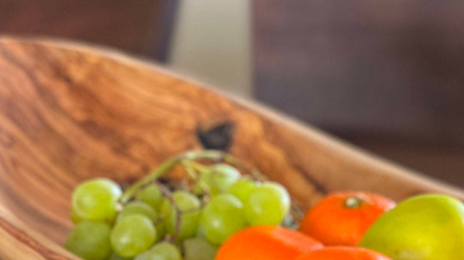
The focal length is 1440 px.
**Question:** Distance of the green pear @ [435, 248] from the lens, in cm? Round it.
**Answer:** 67 cm

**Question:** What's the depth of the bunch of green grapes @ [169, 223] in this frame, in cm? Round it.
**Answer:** 75 cm

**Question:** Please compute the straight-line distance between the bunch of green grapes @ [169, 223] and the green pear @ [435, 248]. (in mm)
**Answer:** 153 mm

